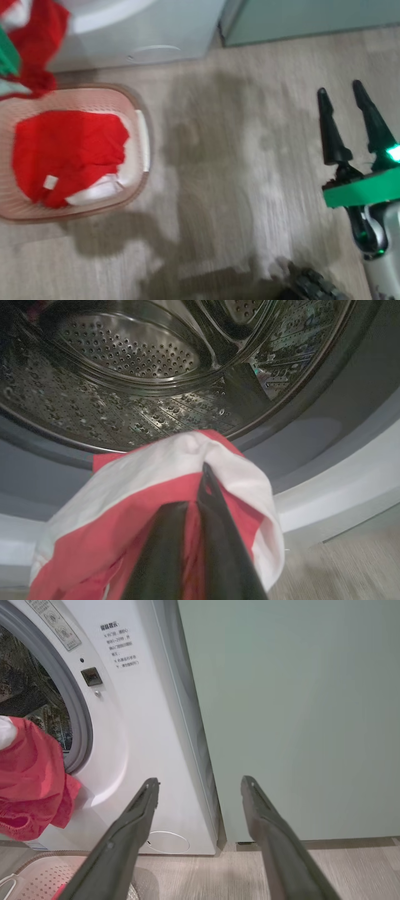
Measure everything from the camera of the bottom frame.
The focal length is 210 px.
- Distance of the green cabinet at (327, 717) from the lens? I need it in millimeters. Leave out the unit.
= 268
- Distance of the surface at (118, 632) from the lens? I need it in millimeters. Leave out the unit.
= 222
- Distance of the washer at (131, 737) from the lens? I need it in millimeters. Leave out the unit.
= 309
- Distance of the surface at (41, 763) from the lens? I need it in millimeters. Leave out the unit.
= 353
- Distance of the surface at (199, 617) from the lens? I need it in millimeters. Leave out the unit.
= 212
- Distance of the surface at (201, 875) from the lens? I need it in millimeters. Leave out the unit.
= 509
